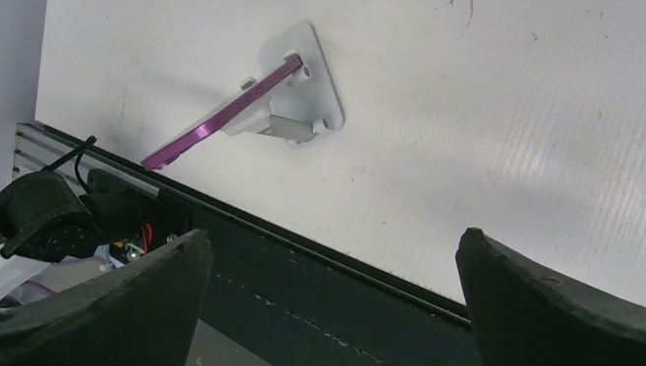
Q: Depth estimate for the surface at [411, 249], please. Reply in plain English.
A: Looking through the camera, the surface at [411, 249] is about 36.5 cm away.
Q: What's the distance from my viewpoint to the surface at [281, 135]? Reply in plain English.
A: The range from the camera to the surface at [281, 135] is 35.7 cm.
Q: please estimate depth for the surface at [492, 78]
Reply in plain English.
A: Relative to the camera, the surface at [492, 78] sits at a depth of 32.5 cm.
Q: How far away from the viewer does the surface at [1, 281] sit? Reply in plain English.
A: In camera coordinates, the surface at [1, 281] has a depth of 43.1 cm.
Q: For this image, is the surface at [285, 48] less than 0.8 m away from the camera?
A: yes
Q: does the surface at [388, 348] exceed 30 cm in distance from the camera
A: yes
